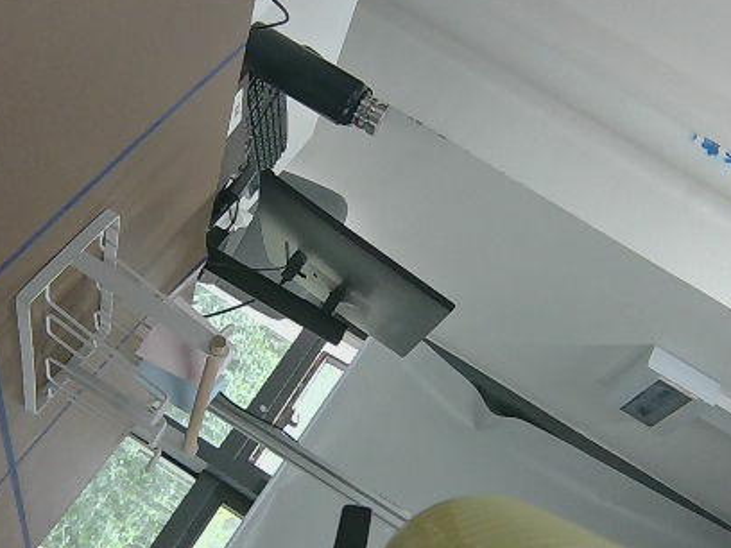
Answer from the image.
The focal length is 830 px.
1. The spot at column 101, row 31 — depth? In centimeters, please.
About 59.2 cm.
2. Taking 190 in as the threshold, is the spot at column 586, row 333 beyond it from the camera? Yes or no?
No.
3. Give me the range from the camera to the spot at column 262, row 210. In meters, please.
The depth is 1.235 m.
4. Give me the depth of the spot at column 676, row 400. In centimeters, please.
Approximately 272.8 cm.
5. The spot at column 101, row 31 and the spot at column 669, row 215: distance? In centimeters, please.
Just about 227.5 cm.
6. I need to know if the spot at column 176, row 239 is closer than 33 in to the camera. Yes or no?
No.
